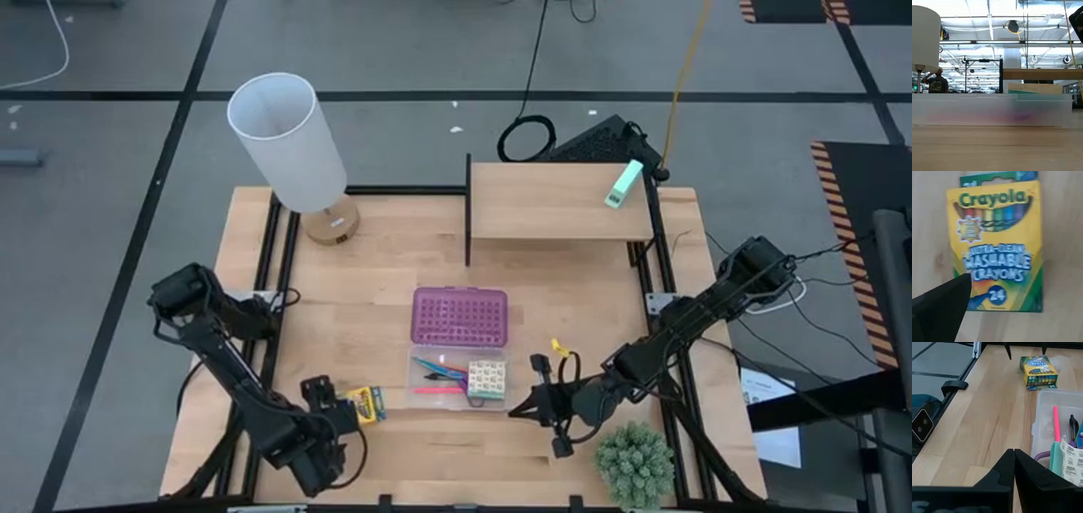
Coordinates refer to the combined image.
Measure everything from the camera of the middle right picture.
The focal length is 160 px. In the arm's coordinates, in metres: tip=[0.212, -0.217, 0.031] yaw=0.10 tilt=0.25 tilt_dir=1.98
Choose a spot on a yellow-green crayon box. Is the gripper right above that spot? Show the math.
Yellow-green crayon box: at (997, 246)
Spot straight below the gripper: (1031, 275)
Gap right in the picture: about -0.026 m
Gap up in the picture: about 0.023 m
Picture right, in the arm's axes = (cos(yaw), sin(yaw)) = (cos(0.10), sin(0.10)) = (0.995, 0.100)
Picture up, in the arm's axes = (-sin(yaw), cos(yaw)) = (-0.100, 0.995)
Move = gap right * picture right + gap up * picture up = -0.026 * (0.995, 0.100) + 0.023 * (-0.100, 0.995) = (-0.028, 0.020) m
Target = tip + move = (0.212, -0.217) + (-0.028, 0.020) = (0.184, -0.197) m
Length of the move = sqrt((-0.028)^2 + 0.020^2) = 0.034 m
Lined up (within 0.02 m)? 0.034 >= 0.02, so no
